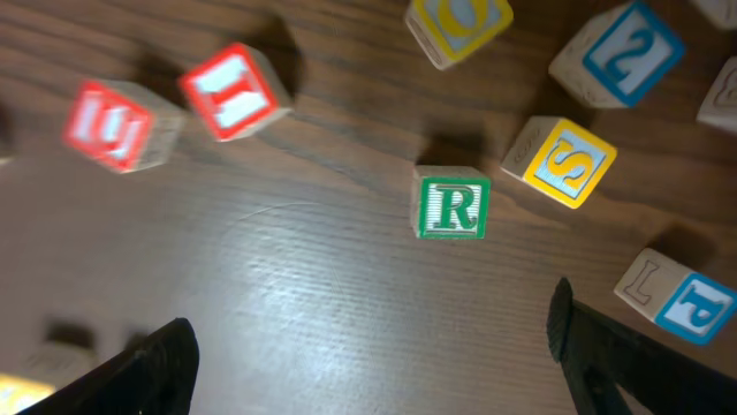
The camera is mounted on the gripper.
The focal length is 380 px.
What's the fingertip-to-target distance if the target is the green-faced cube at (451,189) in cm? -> 9 cm
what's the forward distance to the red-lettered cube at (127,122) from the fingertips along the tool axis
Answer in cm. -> 8 cm
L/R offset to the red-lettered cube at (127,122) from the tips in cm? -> left by 10 cm
